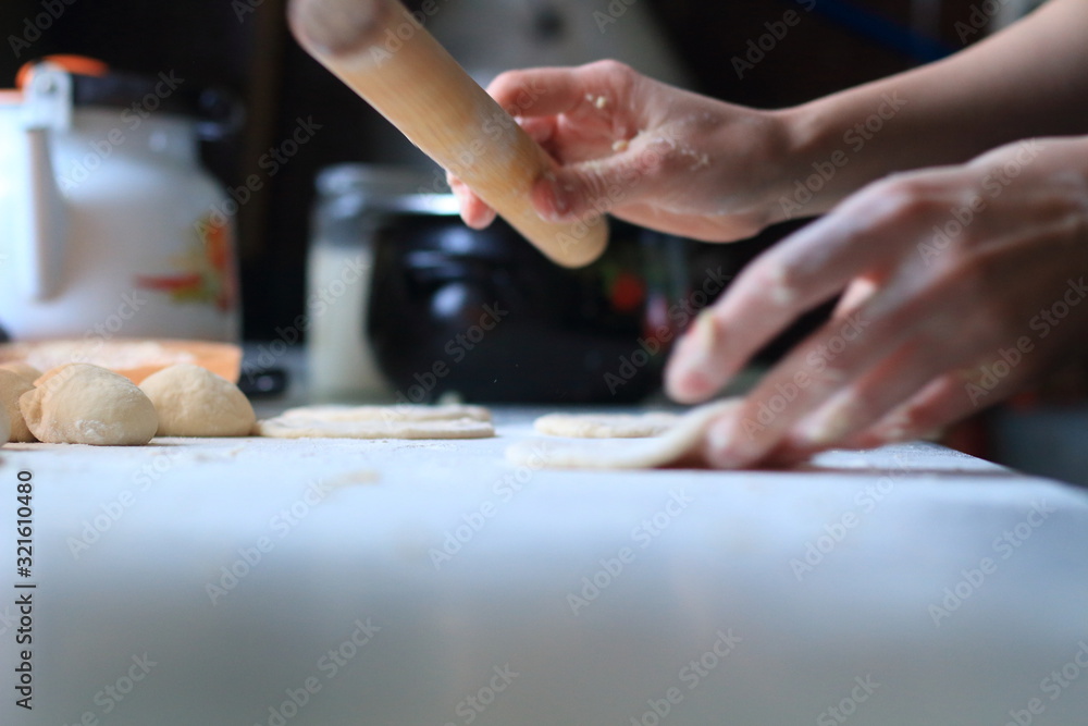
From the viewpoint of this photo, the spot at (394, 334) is 923 mm away.
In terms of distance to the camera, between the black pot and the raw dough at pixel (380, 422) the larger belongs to the black pot.
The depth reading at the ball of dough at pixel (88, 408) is 483 mm.
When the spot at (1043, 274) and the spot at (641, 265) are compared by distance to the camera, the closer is the spot at (1043, 274).
